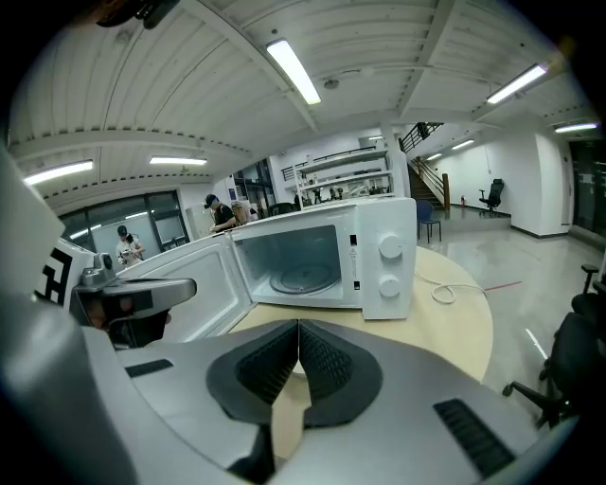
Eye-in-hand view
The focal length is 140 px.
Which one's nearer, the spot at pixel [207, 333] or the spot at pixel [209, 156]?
the spot at pixel [207, 333]

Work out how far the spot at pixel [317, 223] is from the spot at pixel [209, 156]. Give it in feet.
14.1 ft

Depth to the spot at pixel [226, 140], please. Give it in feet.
8.4 ft

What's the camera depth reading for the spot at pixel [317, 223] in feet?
0.9 ft

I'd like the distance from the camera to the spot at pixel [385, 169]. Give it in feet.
8.8 ft

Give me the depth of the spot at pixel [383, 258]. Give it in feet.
0.8 ft

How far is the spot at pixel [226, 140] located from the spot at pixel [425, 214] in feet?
15.0 ft

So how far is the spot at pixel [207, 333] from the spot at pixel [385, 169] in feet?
12.5 ft

